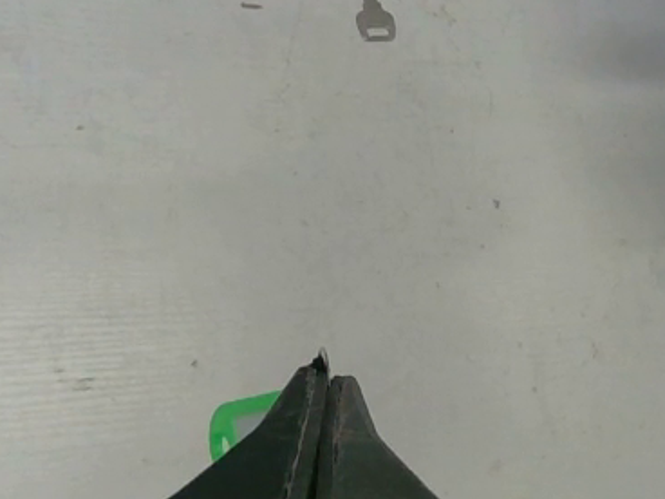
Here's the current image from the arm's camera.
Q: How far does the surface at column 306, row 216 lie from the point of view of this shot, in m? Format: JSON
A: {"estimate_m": 0.40}
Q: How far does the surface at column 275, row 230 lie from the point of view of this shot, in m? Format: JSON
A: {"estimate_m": 0.39}
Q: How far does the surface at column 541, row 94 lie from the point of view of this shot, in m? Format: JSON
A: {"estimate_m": 0.47}
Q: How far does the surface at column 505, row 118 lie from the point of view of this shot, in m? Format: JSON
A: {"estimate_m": 0.46}
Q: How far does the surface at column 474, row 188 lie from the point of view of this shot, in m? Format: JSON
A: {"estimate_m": 0.43}
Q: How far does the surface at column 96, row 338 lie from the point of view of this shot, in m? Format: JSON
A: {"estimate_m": 0.35}
